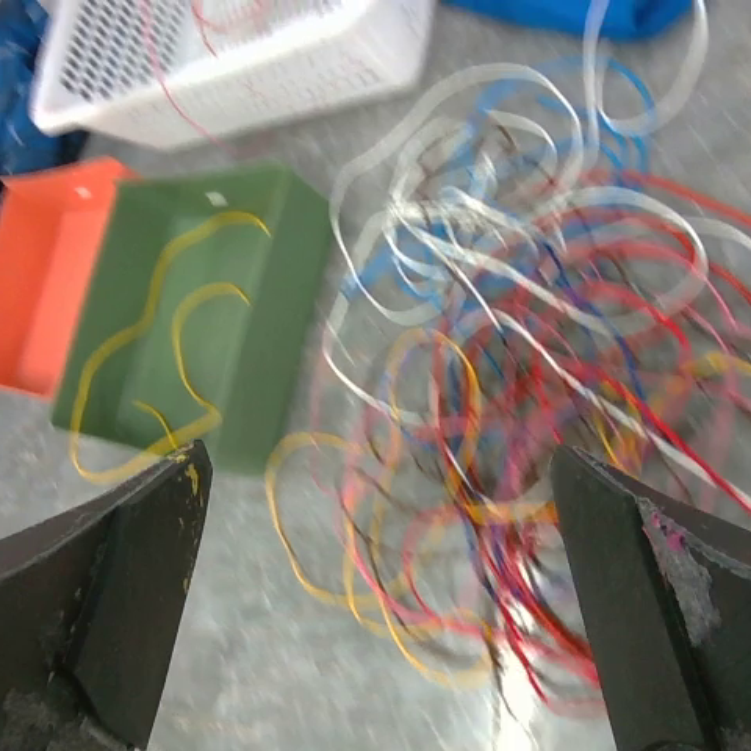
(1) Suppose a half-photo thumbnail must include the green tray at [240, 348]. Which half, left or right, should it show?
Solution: left
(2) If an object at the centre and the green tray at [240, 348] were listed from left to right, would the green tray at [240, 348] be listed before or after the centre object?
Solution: before
